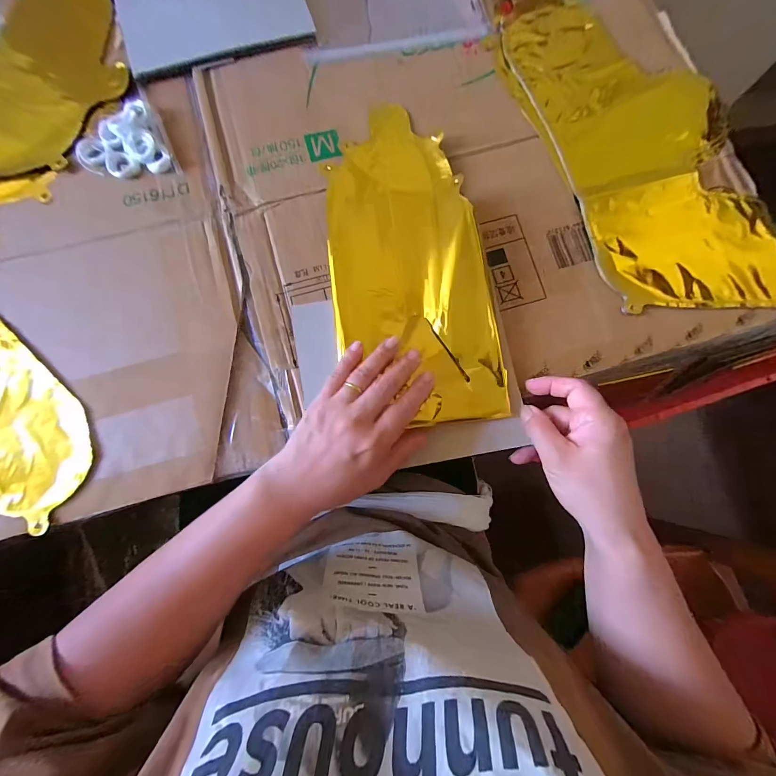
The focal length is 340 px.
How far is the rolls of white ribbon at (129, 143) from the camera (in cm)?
33.0
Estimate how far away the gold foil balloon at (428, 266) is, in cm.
31.4
